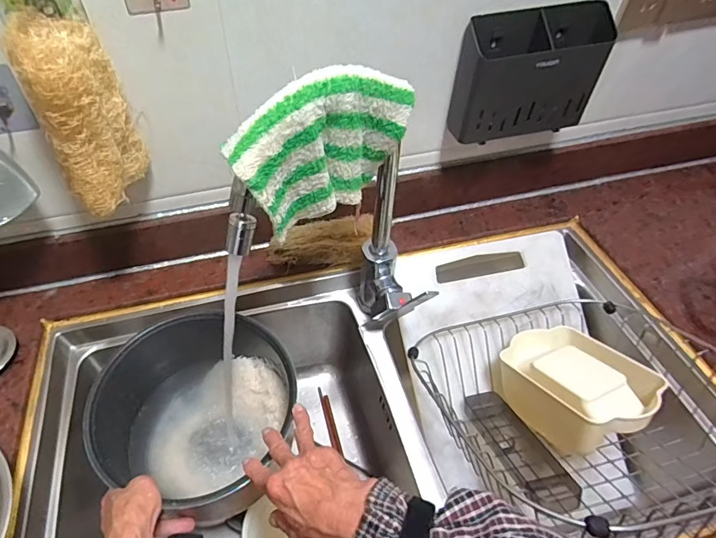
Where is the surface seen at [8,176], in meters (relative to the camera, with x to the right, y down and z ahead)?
(-0.398, -0.105, 0.478)

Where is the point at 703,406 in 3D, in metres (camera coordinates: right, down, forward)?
(0.409, 0.166, 0.580)

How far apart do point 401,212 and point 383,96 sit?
0.339 m

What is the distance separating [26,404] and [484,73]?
0.680 metres

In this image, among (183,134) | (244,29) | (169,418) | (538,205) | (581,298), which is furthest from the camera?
(538,205)

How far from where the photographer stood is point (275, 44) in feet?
1.652

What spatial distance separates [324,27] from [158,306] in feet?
1.384

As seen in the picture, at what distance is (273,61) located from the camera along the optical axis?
51.5 centimetres

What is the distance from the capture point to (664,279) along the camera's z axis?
26.77 inches

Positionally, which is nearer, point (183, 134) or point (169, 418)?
point (183, 134)

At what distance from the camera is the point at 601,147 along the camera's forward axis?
785 mm

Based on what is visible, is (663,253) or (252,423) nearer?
(252,423)

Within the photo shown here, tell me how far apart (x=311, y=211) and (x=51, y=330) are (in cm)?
43.0

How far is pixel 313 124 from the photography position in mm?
362

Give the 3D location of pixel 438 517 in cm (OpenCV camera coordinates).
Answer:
(5.9, 18.6, 34.0)

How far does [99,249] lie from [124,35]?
0.291 m

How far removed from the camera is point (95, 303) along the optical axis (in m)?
0.605

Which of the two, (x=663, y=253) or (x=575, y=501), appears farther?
(x=663, y=253)

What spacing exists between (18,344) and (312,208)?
45.0 centimetres

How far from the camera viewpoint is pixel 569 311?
0.686 meters

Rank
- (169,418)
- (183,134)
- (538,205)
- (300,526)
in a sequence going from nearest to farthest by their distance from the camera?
(300,526) → (183,134) → (169,418) → (538,205)

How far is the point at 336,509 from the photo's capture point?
35.6cm

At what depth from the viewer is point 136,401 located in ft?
1.895
